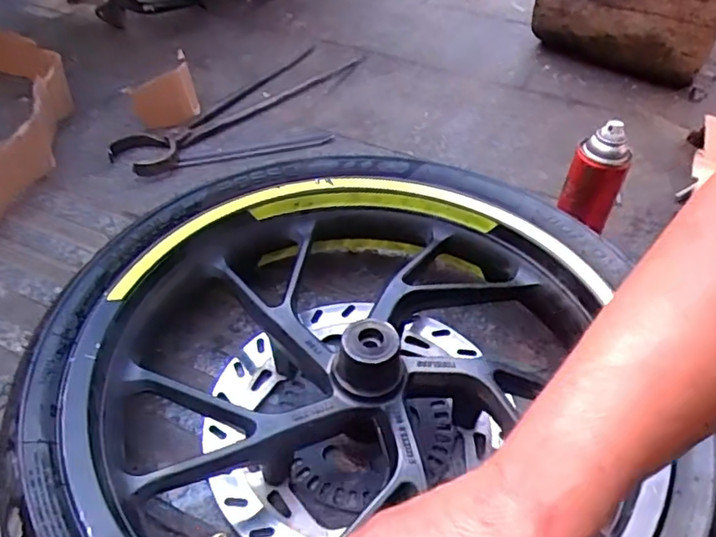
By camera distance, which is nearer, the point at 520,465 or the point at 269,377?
the point at 520,465

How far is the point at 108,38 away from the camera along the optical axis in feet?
3.827

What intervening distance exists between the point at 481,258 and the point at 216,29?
863 mm

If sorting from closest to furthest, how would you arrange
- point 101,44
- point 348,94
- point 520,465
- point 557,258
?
point 520,465, point 557,258, point 348,94, point 101,44

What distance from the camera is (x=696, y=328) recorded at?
0.247 m

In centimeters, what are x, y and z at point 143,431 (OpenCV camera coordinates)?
(-19.8, 15.1, 54.9)

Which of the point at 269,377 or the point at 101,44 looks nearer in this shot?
the point at 269,377

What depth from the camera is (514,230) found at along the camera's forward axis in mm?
599

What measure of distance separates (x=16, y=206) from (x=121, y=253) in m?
0.322

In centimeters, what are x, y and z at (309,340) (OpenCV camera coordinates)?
(-4.2, 6.3, 51.4)

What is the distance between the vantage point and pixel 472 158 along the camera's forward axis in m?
0.905

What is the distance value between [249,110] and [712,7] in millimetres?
795

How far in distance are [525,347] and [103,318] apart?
1.364 ft

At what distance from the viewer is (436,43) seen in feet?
4.059

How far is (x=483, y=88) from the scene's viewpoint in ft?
3.625

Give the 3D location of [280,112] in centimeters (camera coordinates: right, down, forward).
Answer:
(-12.9, -26.1, 98.8)

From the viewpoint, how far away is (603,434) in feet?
0.787

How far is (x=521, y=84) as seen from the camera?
1140 millimetres

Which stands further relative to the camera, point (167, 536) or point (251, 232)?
point (251, 232)

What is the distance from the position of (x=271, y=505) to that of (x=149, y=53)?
0.930 metres

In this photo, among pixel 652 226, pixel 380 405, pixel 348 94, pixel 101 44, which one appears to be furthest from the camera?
pixel 101 44

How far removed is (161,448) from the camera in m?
0.539

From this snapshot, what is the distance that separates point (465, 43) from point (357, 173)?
2.375 ft
